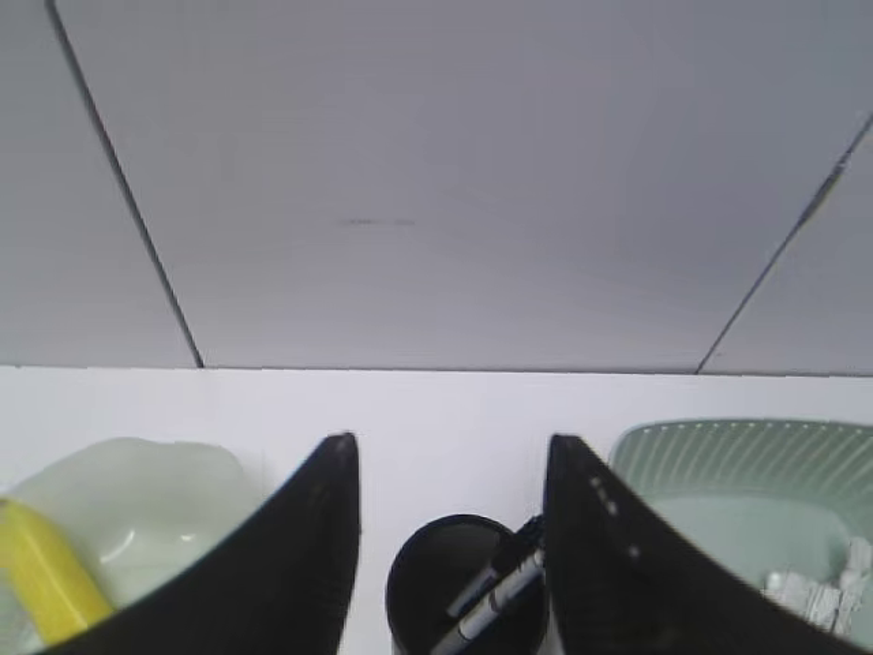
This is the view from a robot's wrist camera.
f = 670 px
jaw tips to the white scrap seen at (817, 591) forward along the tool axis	22.9 centimetres
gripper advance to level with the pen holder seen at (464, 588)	18.8 centimetres
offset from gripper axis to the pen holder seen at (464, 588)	Right by 1.1 centimetres and down by 20.2 centimetres
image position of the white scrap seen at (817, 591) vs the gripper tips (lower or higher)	Lower
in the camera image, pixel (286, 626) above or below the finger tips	Below
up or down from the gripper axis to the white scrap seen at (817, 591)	Down
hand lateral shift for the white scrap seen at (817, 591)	Right by 23.1 centimetres
